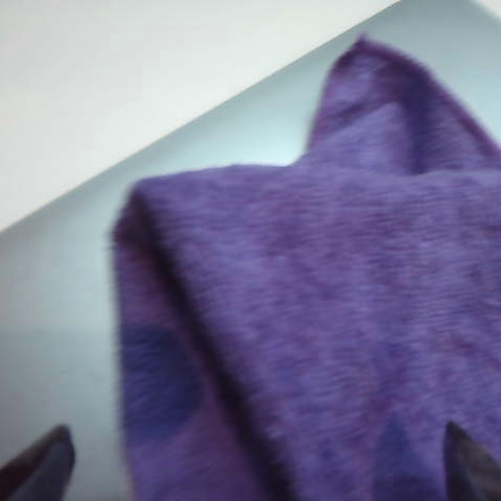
**Question:** To push the rag at (377, 314) toward the laptop lid at (54, 303), should I put my hand on the right or left side of the rag at (377, 314), as seen from the camera?
**Answer:** Right

**Question:** If a pointer landed on the rag at (377, 314) when it was meant for the laptop lid at (54, 303), which direction would correct it, right or left?
**Answer:** Left

